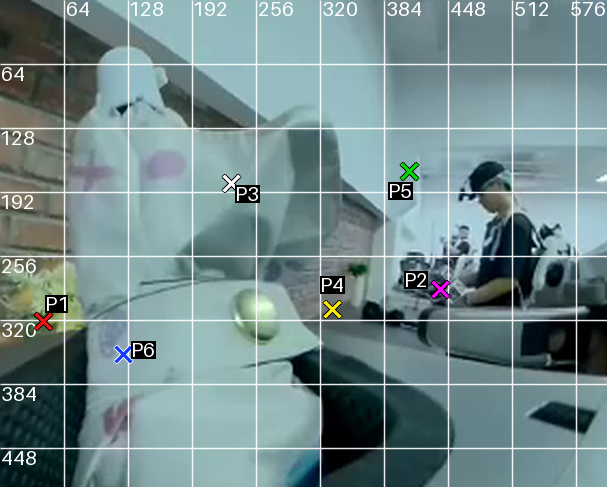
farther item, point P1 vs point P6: point P1
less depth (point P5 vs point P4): point P4
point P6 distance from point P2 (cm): 302.7
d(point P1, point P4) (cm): 169.3
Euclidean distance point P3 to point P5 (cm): 320.1
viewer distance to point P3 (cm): 5.9
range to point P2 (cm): 282.4
